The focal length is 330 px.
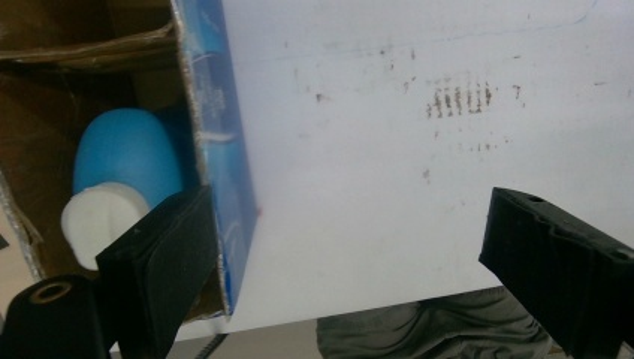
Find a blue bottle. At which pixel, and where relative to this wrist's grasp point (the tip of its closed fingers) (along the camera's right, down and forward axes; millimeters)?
(127,154), offset (-102, -20, 43)

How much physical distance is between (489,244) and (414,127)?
0.267 metres

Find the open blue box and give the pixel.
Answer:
(217, 142)

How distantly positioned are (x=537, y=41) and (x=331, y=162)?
248mm

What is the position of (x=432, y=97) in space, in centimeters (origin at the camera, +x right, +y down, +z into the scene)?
(12.0, -8.5, 33.7)

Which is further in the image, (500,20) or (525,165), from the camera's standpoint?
(525,165)

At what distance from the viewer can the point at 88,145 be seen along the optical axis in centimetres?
15.8

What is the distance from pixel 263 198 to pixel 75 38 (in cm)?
20.5

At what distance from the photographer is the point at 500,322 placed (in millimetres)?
545

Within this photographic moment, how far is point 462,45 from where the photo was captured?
0.326 m

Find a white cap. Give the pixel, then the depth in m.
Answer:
(100, 220), 0.134 m

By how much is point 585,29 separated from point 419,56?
0.180 m

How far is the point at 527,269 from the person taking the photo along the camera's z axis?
0.079 metres

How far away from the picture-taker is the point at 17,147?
169mm

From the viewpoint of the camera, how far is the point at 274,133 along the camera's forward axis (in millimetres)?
329

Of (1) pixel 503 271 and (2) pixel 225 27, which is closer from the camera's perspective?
(1) pixel 503 271

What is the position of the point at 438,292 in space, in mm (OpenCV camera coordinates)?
(152, 141, 406)

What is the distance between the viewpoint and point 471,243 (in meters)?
0.390

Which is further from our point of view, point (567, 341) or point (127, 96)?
point (127, 96)

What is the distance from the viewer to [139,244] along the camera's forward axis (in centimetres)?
6.5
